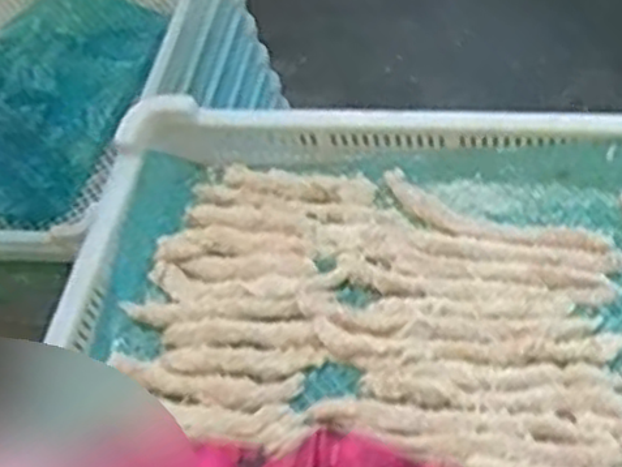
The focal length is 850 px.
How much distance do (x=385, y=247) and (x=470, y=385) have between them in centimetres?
13.0

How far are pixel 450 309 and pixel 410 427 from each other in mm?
89

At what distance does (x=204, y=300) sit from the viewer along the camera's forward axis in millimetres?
622

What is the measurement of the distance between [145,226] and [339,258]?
15.5cm

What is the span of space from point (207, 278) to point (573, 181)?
279mm

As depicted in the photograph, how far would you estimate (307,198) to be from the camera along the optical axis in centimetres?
65.7

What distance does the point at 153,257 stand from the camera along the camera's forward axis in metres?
0.657

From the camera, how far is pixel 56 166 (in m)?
1.193

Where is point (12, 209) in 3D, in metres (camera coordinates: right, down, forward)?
(-0.356, -0.023, 1.154)

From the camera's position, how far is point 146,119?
2.271ft

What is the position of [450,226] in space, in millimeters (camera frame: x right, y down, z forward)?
(103, -5, 613)

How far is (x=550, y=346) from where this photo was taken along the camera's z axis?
534mm

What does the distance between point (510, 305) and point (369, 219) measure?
0.127 meters

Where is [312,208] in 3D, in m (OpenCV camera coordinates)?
(0.005, -0.018, 0.653)

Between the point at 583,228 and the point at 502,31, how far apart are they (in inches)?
67.33

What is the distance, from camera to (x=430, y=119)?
641mm

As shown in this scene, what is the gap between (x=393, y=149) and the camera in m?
0.657

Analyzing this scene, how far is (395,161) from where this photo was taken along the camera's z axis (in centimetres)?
65.7
